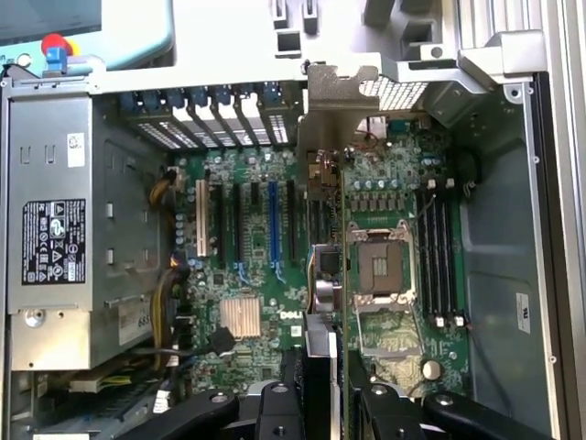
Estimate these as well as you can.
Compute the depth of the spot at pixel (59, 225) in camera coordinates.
Relative to the camera, the spot at pixel (59, 225) sits at a depth of 27.1 centimetres.

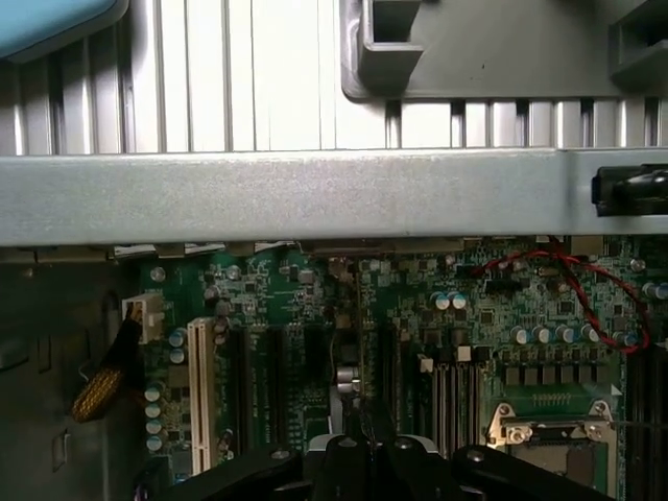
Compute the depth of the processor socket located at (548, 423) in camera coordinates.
Relative to the camera, the processor socket located at (548, 423) sits at a depth of 22.8 centimetres.

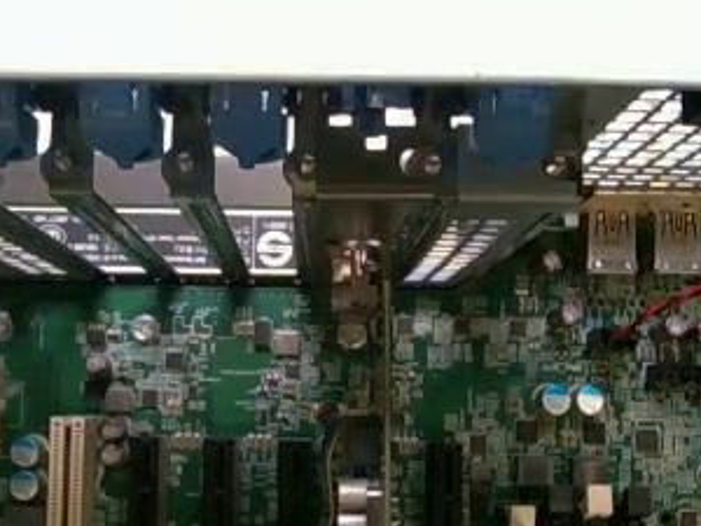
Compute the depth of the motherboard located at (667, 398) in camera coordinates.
Relative to the camera, the motherboard located at (667, 398) sits at a depth of 26.1 centimetres.

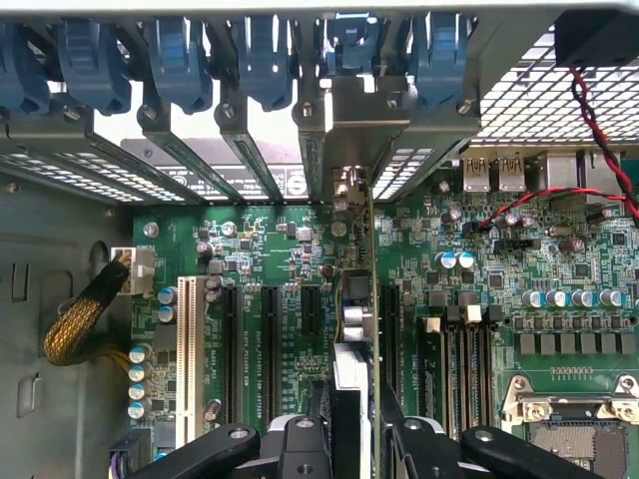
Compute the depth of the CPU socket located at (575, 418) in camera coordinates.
Relative to the camera, the CPU socket located at (575, 418) sits at a depth of 20.0 centimetres.

